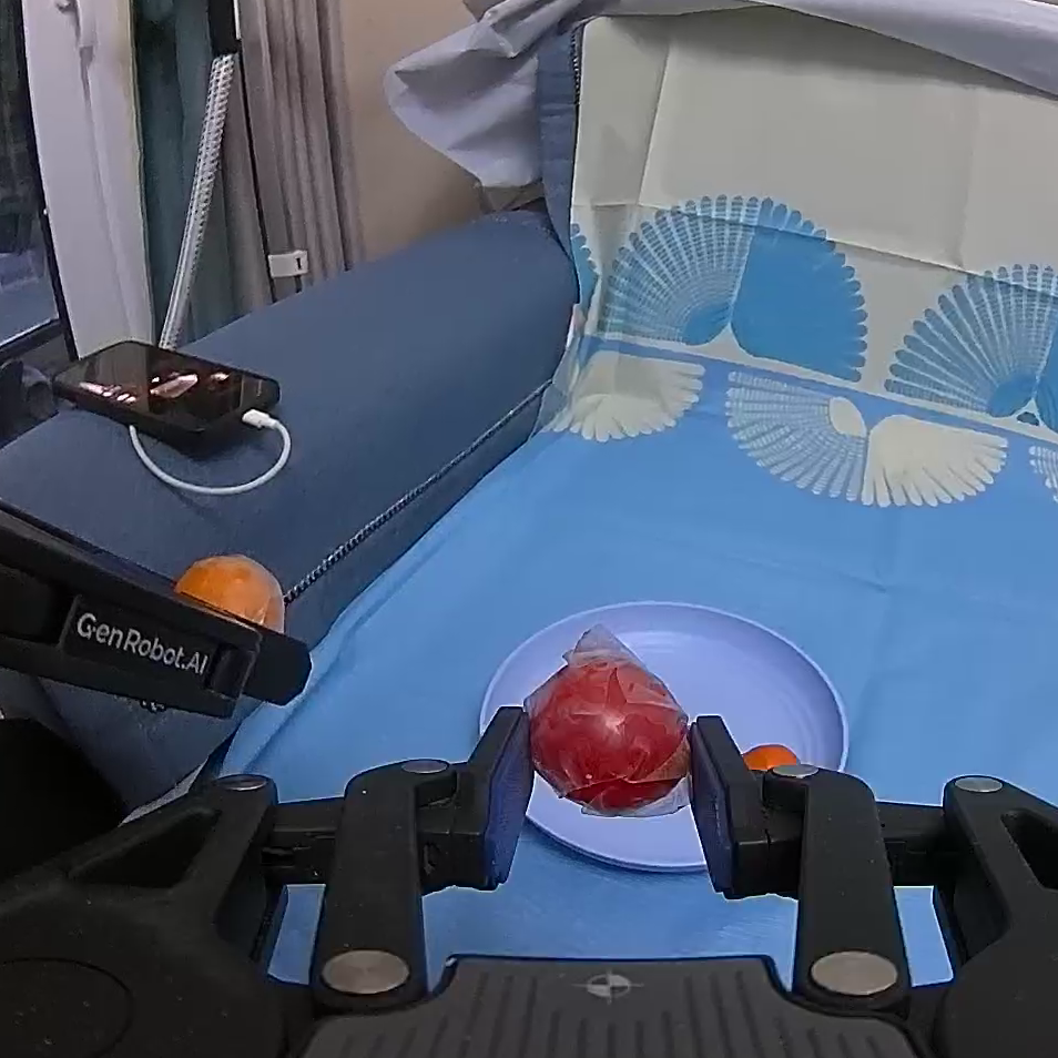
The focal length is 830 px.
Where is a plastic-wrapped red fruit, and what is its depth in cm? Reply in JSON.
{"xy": [609, 732], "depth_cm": 13.5}
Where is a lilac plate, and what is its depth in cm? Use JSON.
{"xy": [720, 662], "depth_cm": 51.4}
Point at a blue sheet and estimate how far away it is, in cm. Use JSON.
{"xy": [979, 632], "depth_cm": 54.4}
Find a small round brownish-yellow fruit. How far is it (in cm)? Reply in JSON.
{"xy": [227, 581], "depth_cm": 21.5}
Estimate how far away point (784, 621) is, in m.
0.565
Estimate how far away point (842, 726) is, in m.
0.442
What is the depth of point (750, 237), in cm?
77.3
